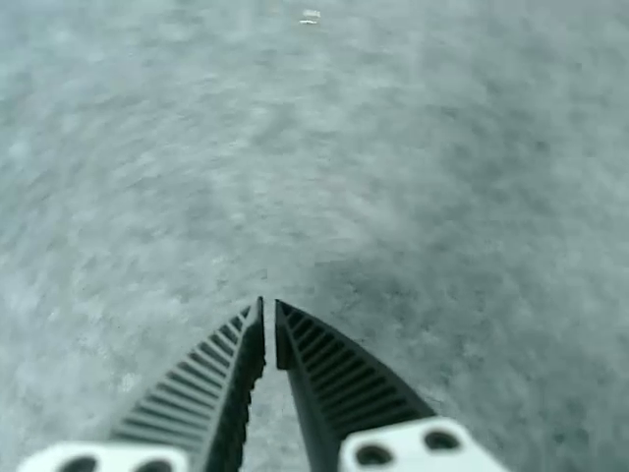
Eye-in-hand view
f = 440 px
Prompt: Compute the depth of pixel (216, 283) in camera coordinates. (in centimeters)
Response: approximately 16.3 cm

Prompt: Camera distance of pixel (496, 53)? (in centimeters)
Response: approximately 17.4 cm

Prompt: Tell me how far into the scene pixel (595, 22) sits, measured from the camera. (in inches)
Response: approximately 7.0 in

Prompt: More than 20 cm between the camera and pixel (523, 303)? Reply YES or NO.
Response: NO

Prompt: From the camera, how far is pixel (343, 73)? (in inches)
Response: approximately 6.7 in

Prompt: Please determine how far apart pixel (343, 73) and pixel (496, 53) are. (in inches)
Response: approximately 2.4 in

